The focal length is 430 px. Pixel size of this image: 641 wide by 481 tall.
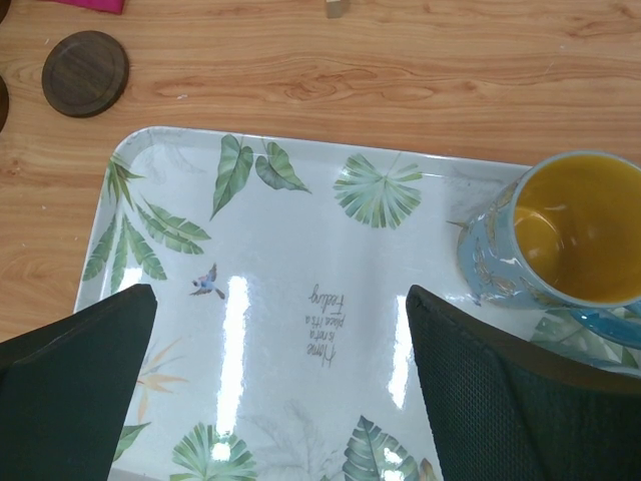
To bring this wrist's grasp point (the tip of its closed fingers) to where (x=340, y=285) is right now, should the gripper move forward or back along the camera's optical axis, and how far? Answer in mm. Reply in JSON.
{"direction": "forward", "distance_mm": 204}

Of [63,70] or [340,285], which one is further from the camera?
[63,70]

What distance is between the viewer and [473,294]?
1.129ft

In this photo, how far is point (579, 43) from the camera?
1.231 feet

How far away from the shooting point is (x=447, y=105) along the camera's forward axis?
1.234ft

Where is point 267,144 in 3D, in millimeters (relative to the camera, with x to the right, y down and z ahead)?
(-46, -82, 368)

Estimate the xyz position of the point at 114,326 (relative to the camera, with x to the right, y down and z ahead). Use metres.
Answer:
(-0.057, 0.024, 0.115)

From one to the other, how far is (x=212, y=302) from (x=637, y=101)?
386mm

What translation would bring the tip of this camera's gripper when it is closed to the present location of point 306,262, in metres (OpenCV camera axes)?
(0.004, -0.001, 0.209)

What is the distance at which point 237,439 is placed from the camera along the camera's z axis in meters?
0.342

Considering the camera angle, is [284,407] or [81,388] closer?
[81,388]

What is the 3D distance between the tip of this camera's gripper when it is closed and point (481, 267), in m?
0.193

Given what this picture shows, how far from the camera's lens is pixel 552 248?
1.117 feet

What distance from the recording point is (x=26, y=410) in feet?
0.252

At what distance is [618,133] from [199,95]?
359 millimetres

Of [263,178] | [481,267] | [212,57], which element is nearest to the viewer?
[481,267]

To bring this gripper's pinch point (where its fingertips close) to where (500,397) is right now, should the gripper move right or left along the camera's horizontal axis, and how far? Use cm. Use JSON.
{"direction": "right", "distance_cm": 4.9}

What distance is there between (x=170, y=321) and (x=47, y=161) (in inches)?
7.99

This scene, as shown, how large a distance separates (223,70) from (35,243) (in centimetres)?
24.1

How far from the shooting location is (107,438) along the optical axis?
0.365 feet

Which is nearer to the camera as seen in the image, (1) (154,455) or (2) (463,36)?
(1) (154,455)

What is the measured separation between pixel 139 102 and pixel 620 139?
42.0cm

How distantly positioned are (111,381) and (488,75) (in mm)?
377

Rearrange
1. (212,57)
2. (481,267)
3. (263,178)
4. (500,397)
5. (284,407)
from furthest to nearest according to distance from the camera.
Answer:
(212,57)
(263,178)
(284,407)
(481,267)
(500,397)

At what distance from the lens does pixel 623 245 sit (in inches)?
10.45

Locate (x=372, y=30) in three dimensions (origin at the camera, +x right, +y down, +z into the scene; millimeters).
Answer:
(46, -190, 391)

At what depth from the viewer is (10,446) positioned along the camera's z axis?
2.86 inches
